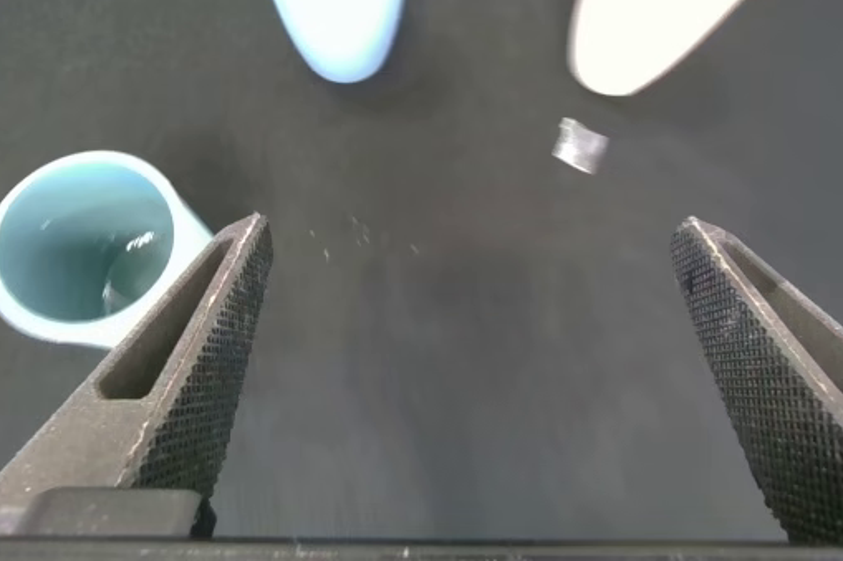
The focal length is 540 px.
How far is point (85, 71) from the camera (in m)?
0.331
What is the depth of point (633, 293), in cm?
30.4
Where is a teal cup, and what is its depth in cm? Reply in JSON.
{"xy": [68, 249], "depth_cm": 23.9}
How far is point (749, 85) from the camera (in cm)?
34.8
